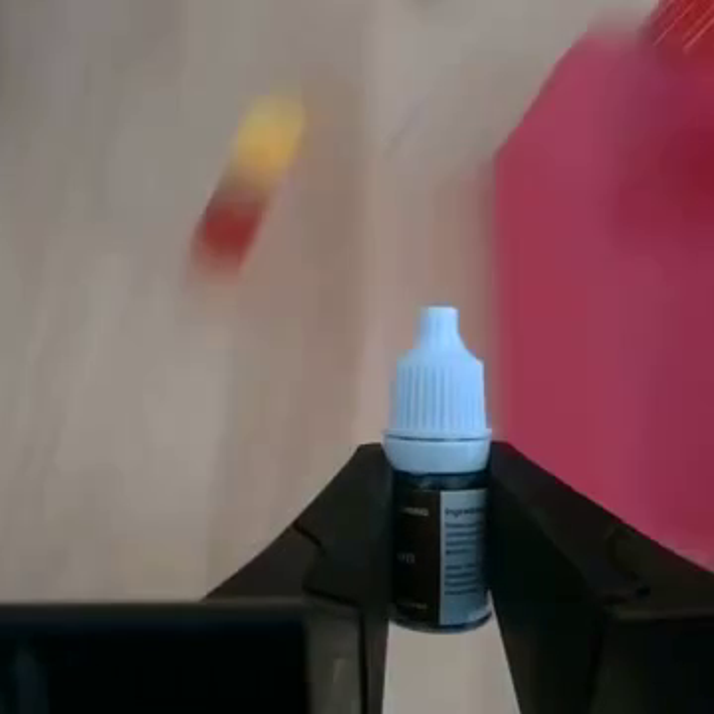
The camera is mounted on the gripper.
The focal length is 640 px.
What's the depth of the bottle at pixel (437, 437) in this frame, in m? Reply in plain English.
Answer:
The estimated depth of the bottle at pixel (437, 437) from the camera is 0.093 m.
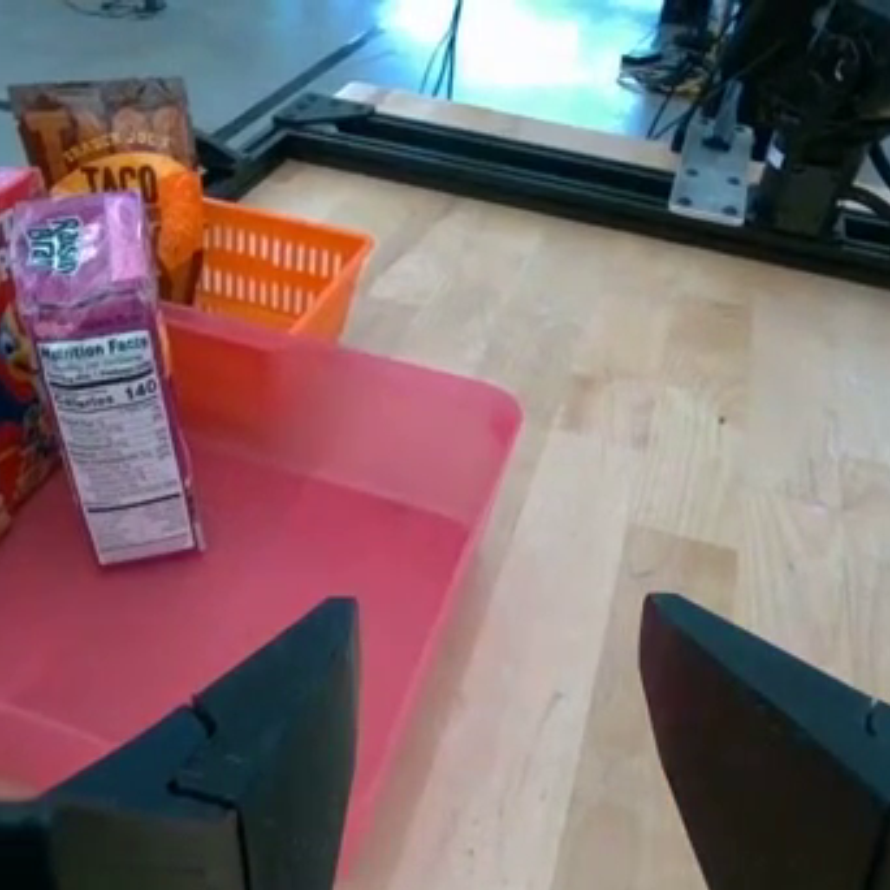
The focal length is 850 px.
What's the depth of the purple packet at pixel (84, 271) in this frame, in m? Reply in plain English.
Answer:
The estimated depth of the purple packet at pixel (84, 271) from the camera is 0.256 m.
